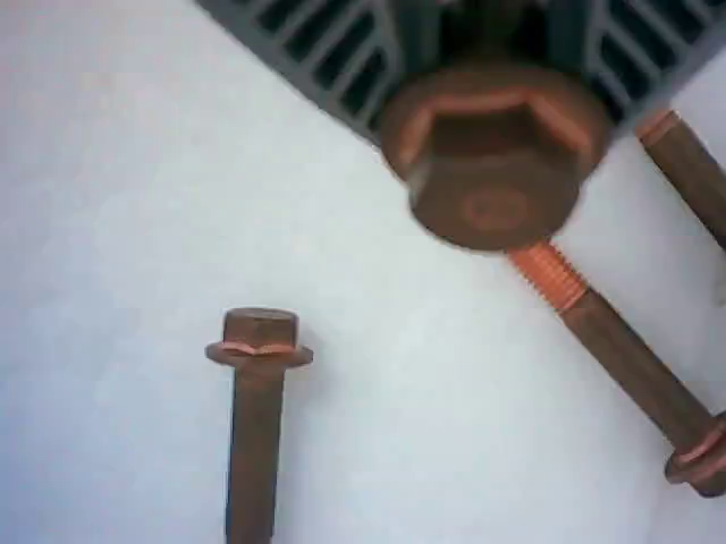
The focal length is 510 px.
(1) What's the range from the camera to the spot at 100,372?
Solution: 23.9 cm.
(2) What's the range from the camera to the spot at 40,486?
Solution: 23.8 cm.
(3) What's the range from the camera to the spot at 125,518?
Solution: 23.2 cm.
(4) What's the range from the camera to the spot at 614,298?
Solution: 21.3 cm.
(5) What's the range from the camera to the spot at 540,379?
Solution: 21.5 cm.
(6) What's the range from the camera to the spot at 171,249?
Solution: 23.9 cm.
